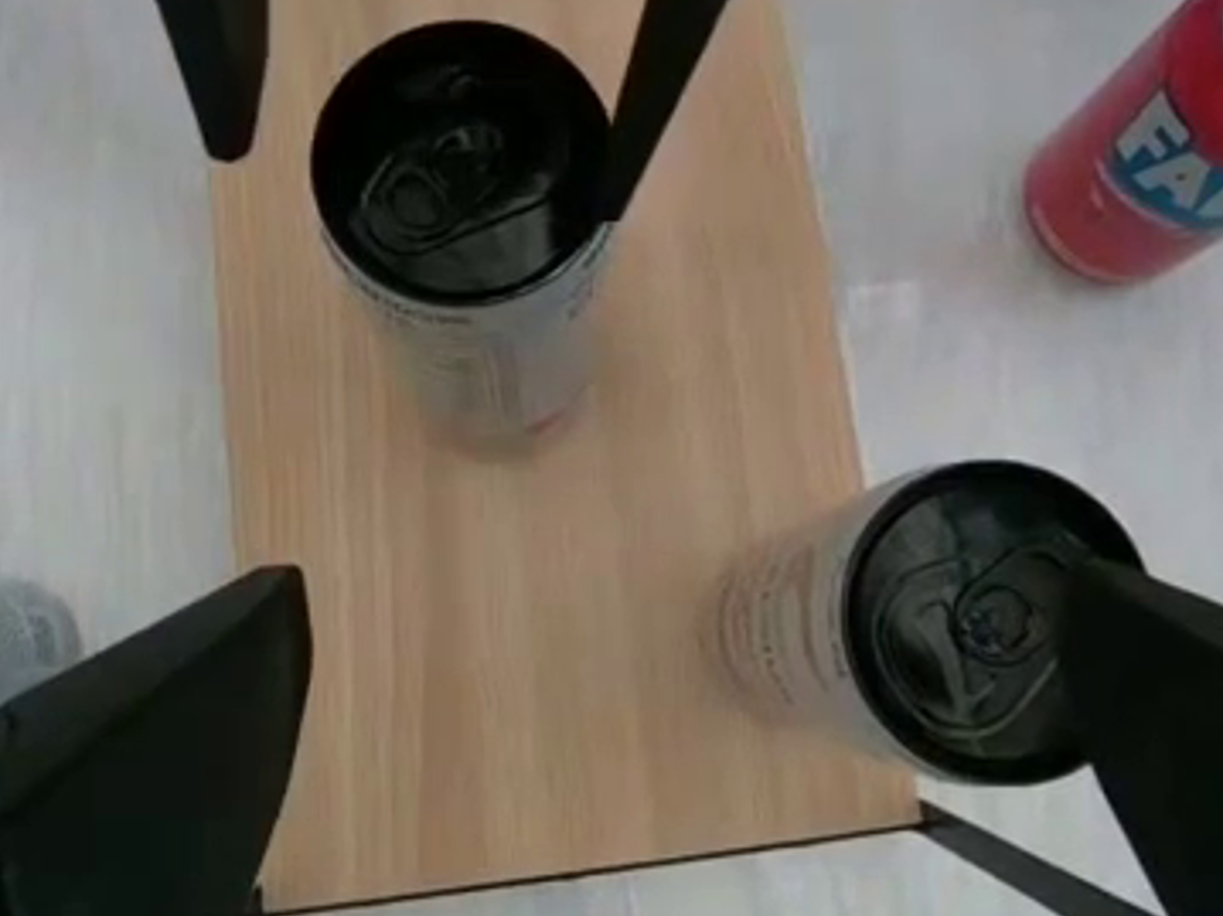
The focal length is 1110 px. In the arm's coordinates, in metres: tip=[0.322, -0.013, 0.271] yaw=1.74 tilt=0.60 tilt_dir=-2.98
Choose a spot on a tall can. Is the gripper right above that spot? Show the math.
Tall can: pixel (461, 134)
Going straight down, the gripper lands at: (622, 695)
Offset right in the picture: about -0.034 m
Offset up in the picture: about 0.094 m
Picture right, in the arm's axes = (cos(yaw), sin(yaw)) = (cos(1.74), sin(1.74)) = (-0.168, 0.986)
Picture up, in the arm's axes = (-sin(yaw), cos(yaw)) = (-0.986, -0.168)
Move = offset right * picture right + offset up * picture up = -0.034 * (-0.168, 0.986) + 0.094 * (-0.986, -0.168) = (-0.087, -0.049) m
New position = tip + move = (0.322, -0.013) + (-0.087, -0.049) = (0.235, -0.062) m
Distance to move = sqrt((-0.087)^2 + (-0.049)^2) = 0.100 m
Lined up (within 0.02 m)? 0.100 >= 0.02, so no
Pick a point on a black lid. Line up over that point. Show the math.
Black lid: pixel (976, 539)
Going straight down, the gripper lands at: (622, 695)
Offset right in the picture: about 0.056 m
Offset up in the picture: about 0.023 m
Picture right, in the arm's axes = (cos(yaw), sin(yaw)) = (cos(1.74), sin(1.74)) = (-0.168, 0.986)
Picture up, in the arm's axes = (-sin(yaw), cos(yaw)) = (-0.986, -0.168)
Move = offset right * picture right + offset up * picture up = 0.056 * (-0.168, 0.986) + 0.023 * (-0.986, -0.168) = (-0.032, 0.051) m
New position = tip + move = (0.322, -0.013) + (-0.032, 0.051) = (0.290, 0.038) m
Distance to move = sqrt((-0.032)^2 + 0.051^2) = 0.060 m
Lined up already (within 0.02 m)? 0.060 >= 0.02, so no
